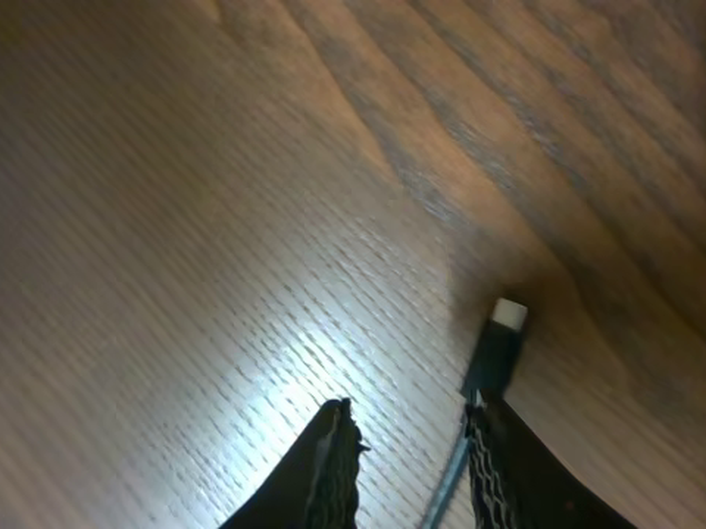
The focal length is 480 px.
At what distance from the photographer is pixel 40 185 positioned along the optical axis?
17.2 cm

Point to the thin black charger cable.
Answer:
(487, 369)

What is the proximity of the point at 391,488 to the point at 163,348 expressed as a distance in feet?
0.279

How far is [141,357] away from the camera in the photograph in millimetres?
164

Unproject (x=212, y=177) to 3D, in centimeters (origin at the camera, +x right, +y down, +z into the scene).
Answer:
(-4.3, -2.7, 15.3)

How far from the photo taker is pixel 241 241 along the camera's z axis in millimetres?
151

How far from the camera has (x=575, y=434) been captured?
12.6 centimetres

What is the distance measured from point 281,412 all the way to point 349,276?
4.8 centimetres

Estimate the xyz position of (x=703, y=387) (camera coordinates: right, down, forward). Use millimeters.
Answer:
(92, 32, 117)

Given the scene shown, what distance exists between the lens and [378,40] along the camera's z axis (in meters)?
0.137

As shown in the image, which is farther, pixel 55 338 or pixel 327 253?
pixel 55 338

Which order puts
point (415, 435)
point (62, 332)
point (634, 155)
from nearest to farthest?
point (634, 155)
point (415, 435)
point (62, 332)

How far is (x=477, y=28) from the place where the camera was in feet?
0.422

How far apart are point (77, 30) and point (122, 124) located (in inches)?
1.41

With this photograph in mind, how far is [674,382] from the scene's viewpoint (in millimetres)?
119

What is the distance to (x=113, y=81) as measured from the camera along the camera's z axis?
0.531ft

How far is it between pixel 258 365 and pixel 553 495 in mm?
109

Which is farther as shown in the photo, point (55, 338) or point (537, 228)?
point (55, 338)
